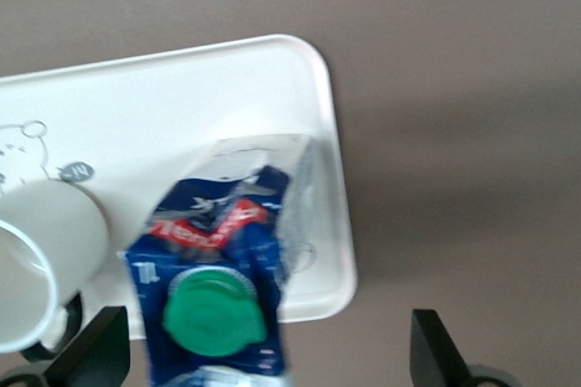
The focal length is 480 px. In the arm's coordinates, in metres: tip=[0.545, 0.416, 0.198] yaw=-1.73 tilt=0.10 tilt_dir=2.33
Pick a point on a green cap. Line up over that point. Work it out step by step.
Green cap: at (211, 313)
Spot straight below the gripper: (279, 300)
Error right in the picture ≈ -0.023 m
Error up in the picture ≈ 0.000 m
Picture right, in the arm's axes = (cos(yaw), sin(yaw)) = (cos(-1.73), sin(-1.73)) = (-0.159, -0.987)
Picture up, in the arm's axes = (-sin(yaw), cos(yaw)) = (0.987, -0.159)
Move = error right * picture right + error up * picture up = -0.023 * (-0.159, -0.987) + 0.000 * (0.987, -0.159) = (0.004, 0.023) m
Goal = tip + move = (0.545, 0.416) + (0.004, 0.023) = (0.549, 0.439) m
Distance to move = sqrt(0.004^2 + 0.023^2) = 0.023 m
Lined up before moving (within 0.02 m)? 0.023 >= 0.02, so no
